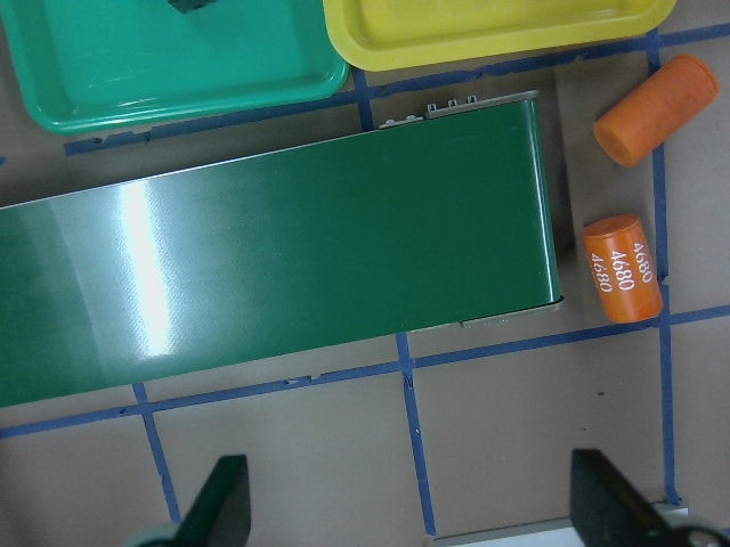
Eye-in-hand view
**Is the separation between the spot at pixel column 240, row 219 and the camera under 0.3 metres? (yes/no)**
no

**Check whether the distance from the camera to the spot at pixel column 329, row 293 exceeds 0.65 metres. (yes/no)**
no

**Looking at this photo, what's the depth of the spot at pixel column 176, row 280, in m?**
0.391 metres

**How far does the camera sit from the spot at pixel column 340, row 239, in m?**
0.385 metres

